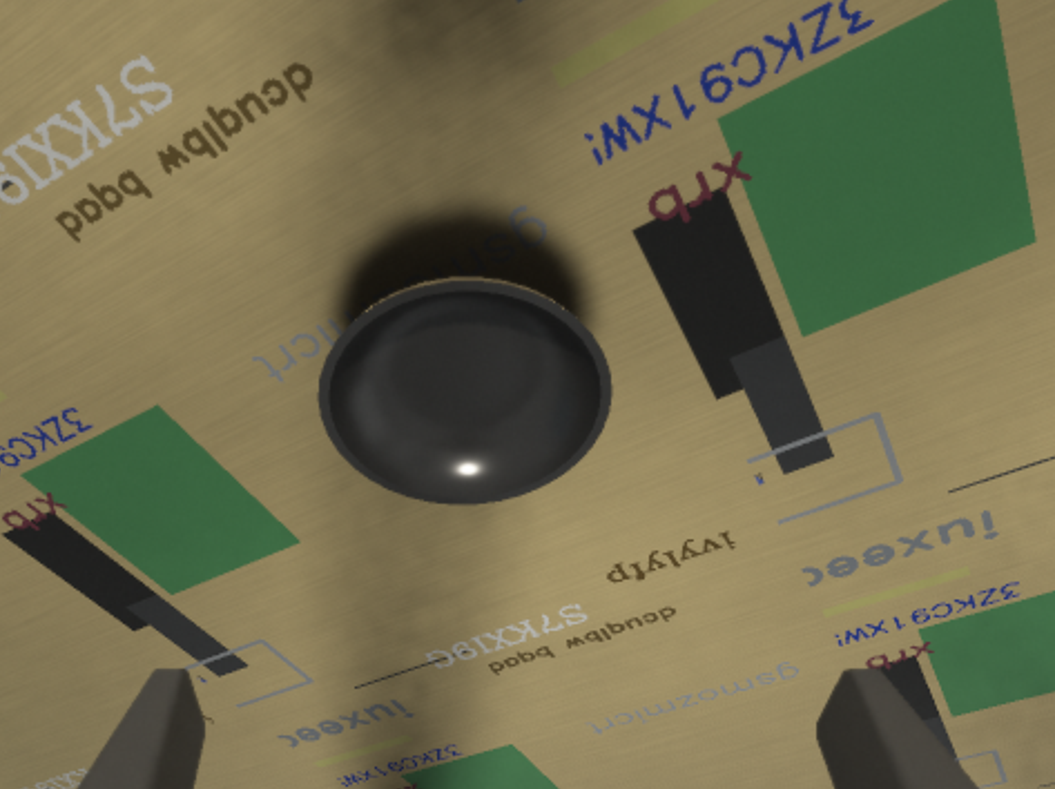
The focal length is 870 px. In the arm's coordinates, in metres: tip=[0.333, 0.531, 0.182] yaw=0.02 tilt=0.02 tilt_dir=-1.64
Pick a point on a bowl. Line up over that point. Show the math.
Bowl: at (465, 391)
Where the gripper would land: (476, 220)
Offset right in the image ≈ -0.002 m
Offset up in the image ≈ -0.055 m
Image right, in the arm's axes = (cos(yaw), sin(yaw)) = (cos(0.02), sin(0.02)) = (1.000, 0.020)
Image up, in the arm's axes = (-sin(yaw), cos(yaw)) = (-0.020, 1.000)
Move = offset right · image right + offset up · image up = -0.002 · (1.000, 0.020) + (-0.055) · (-0.020, 1.000) = (-0.001, -0.055) m
Target = tip + move = (0.333, 0.531) + (-0.001, -0.055) = (0.332, 0.476) m
Length of the move = √((-0.001)² + (-0.055)²) = 0.055 m
Already lined up (within 0.02 m)? 0.055 ≥ 0.02, so no
